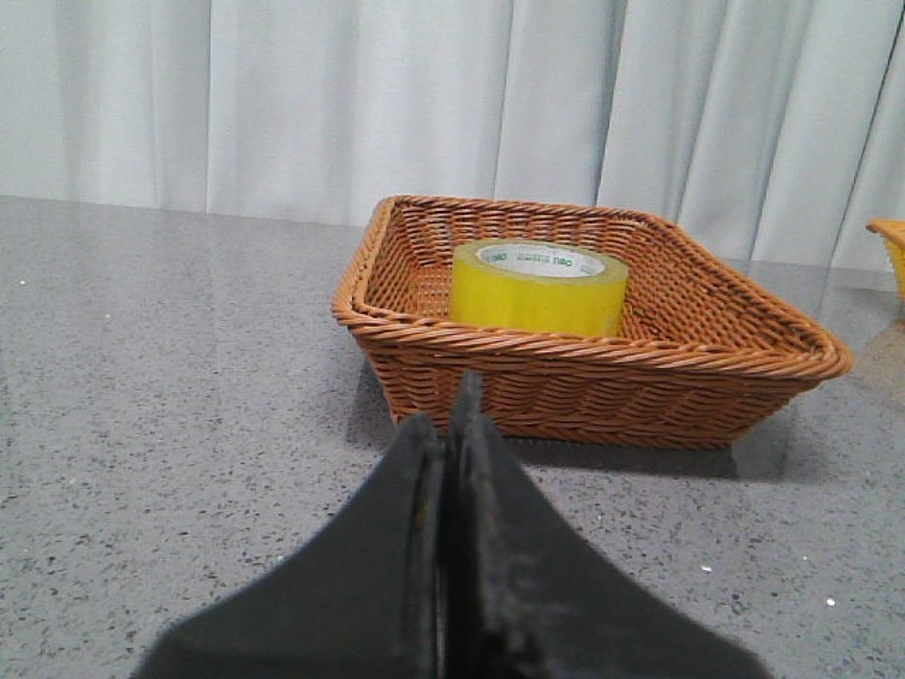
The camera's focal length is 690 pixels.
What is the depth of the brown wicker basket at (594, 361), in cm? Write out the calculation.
Physical size ≈ 24.0 cm
Edge pixels: (333, 298), (847, 351)
Apparent size = √((847 − 333)² + (351 − 298)²) = 517 px
Distance = focal length × physical size / apparent size = 690 × 24.0 / 517 = 32.0 cm
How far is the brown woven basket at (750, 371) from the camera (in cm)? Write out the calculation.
Physical size ≈ 23.9 cm
Edge pixels: (334, 298), (847, 351)
Apparent size = √((847 − 334)² + (351 − 298)²) = 516 px
Distance = focal length × physical size / apparent size = 690 × 23.9 / 516 = 32.0 cm
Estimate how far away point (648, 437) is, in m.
0.345
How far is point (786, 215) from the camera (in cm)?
79.3
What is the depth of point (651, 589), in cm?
25.3
